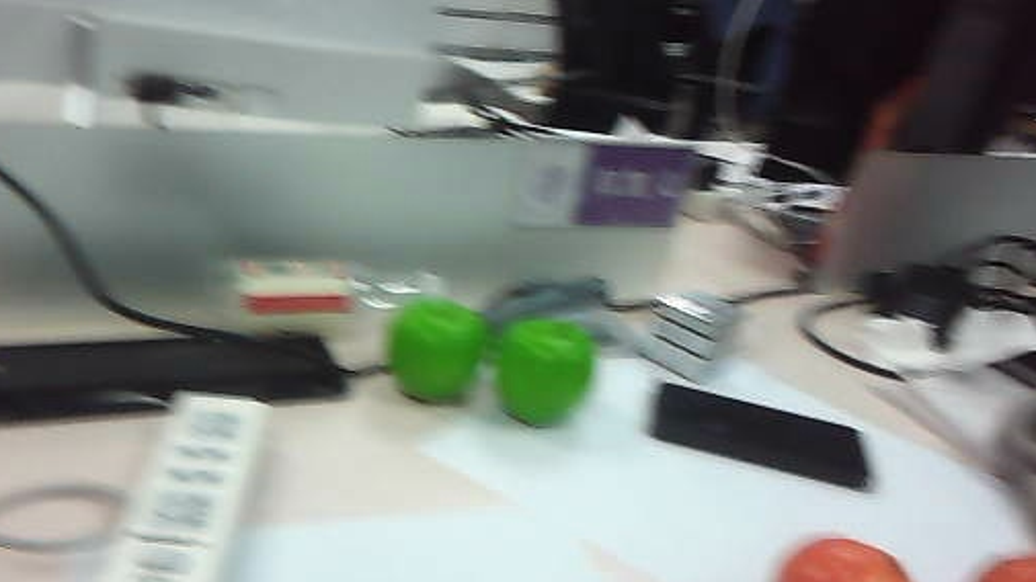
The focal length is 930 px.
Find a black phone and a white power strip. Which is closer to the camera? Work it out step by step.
Black phone: at (698, 419), depth ≈ 73.3 cm
White power strip: at (161, 580), depth ≈ 46.1 cm
Comparison: 46.1 < 73.3
Closer to the camera: white power strip
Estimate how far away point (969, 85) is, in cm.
108.8
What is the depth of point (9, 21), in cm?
82.1
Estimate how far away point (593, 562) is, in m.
0.576
